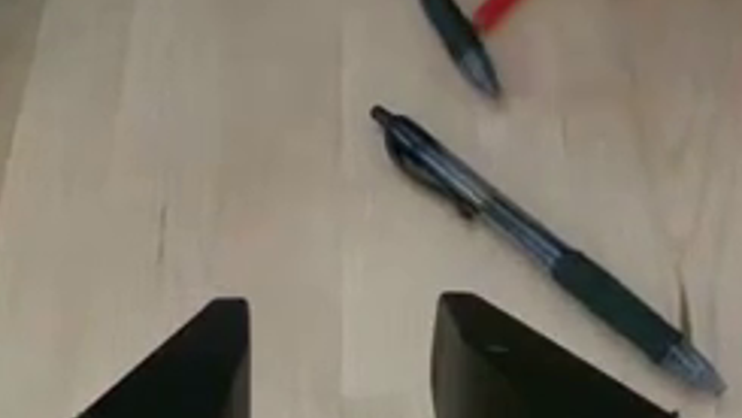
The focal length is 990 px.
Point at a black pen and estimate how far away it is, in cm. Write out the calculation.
Location: (416, 149)
Opposite edges: (372, 118), (722, 389)
Apparent span = √((722 - 372)² + (389 - 118)²) = 443 px
Physical span ≈ 13.7 cm
Distance from the camera = focal length · physical span / apparent span = 990 · 13.7 / 443 = 30.6 cm
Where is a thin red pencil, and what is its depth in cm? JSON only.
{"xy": [489, 13], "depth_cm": 34.8}
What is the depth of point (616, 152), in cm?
30.2
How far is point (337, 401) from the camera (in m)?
0.292
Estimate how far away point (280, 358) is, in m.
0.306
